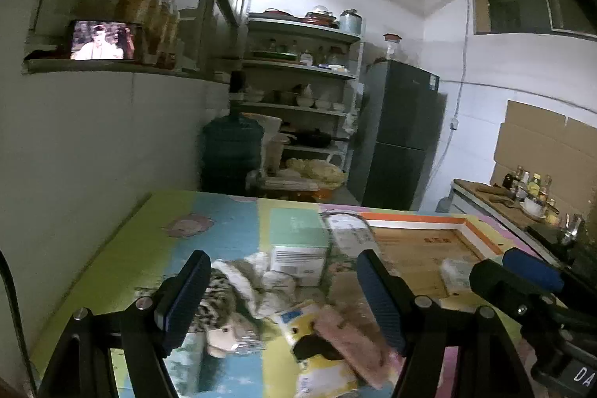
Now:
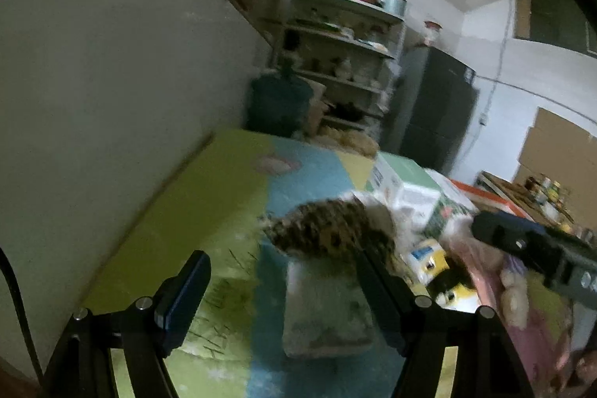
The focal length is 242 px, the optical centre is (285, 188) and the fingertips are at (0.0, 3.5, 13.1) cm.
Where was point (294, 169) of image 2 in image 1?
[205, 229]
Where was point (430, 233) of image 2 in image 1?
[322, 287]
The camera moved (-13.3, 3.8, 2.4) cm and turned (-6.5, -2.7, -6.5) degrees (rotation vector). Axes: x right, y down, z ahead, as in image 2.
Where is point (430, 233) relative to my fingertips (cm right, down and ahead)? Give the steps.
Match in image 1: (322, 287)
Lens distortion: too large to triangulate
Estimated depth ≈ 25.7 cm
Right of the camera ≈ 18.0 cm
Down from the camera ≈ 5.6 cm
From the fingertips = (right, down, depth) − fingertips = (18.0, 5.6, 25.7) − (0.0, 3.5, 13.1) = (18.0, 2.1, 12.6) cm
Would the fingertips close on that exact spot? no
